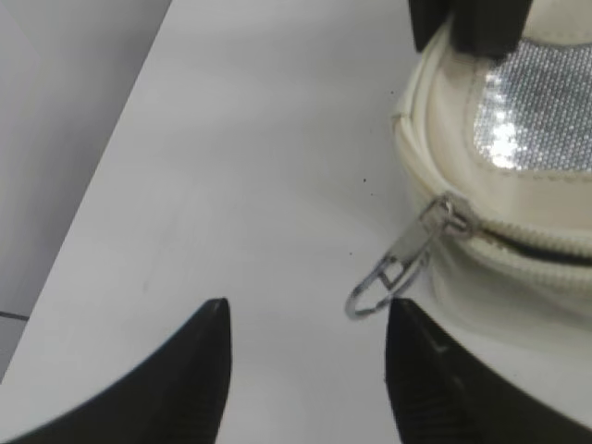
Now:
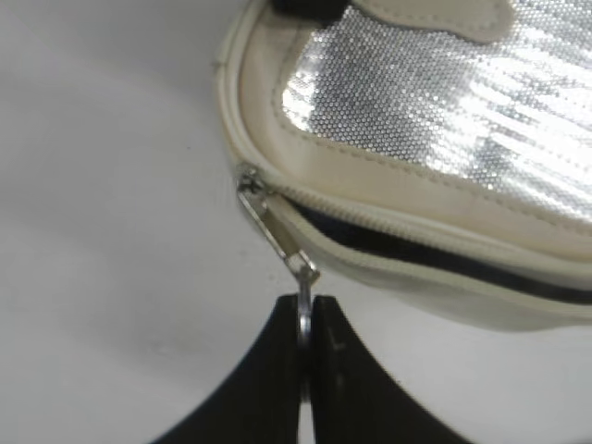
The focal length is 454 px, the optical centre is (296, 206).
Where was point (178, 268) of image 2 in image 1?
[356, 377]
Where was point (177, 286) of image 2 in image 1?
[357, 398]
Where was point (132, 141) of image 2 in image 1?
[290, 254]
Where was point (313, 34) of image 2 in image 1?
[489, 73]
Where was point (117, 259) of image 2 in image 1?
[292, 374]
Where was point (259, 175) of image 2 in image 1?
[469, 215]
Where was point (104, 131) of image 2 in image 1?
[264, 250]
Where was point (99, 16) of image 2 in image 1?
[248, 153]
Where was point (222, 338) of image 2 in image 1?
out of view
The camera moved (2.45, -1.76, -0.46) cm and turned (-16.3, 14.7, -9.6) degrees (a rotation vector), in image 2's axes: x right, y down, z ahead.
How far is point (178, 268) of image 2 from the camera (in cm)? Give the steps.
Match in image 1: (356, 377)
Lens distortion: small
With the camera's turn undone = (356, 377) rotated by (16.3, -14.7, 9.6) degrees = (221, 238)
Disparity in x = 221 - 178 = 43 px
Pixels from centre = 221 - 296 = -75 px
Depth = (focal length · move right - pixels from centre · move ahead) / disparity = (454 · 2.45 - (-75) · (-0.46)) / 43 = (1112.3 - 34.5) / 43 = 1077.8 / 43 = 25.1 cm
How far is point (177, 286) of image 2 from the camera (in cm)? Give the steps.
Match in image 1: (357, 398)
Lens distortion: small
With the camera's turn undone = (357, 398) rotated by (16.3, -14.7, 9.6) degrees = (219, 257)
Disparity in x = 219 - 177 = 42 px
Pixels from centre = 219 - 296 = -77 px
Depth = (focal length · move right - pixels from centre · move ahead) / disparity = (454 · 2.45 - (-77) · (-0.46)) / 42 = (1112.3 - 35.42) / 42 = 1076.88 / 42 = 25.6 cm
